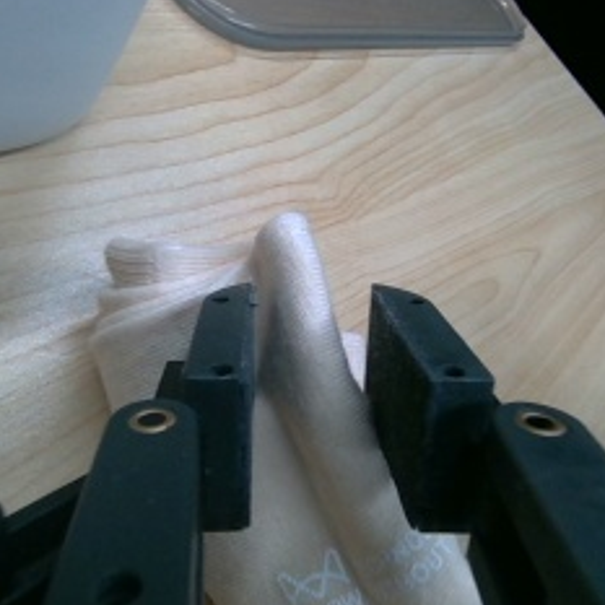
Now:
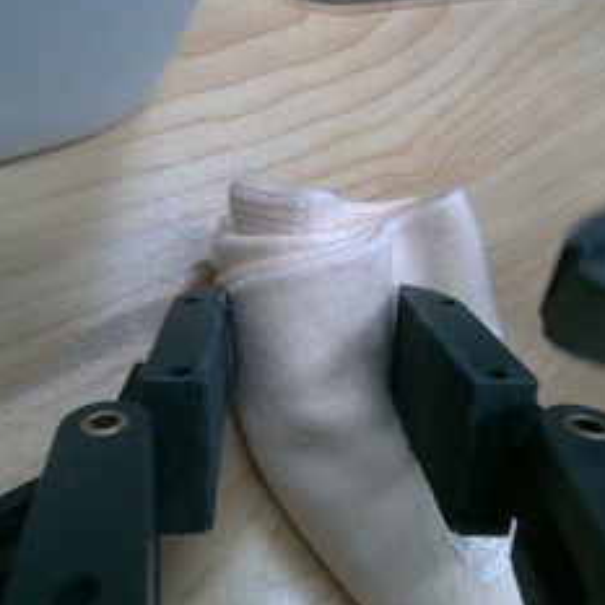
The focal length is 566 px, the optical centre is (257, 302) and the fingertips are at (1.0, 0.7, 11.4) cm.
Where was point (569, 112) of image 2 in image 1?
[470, 158]
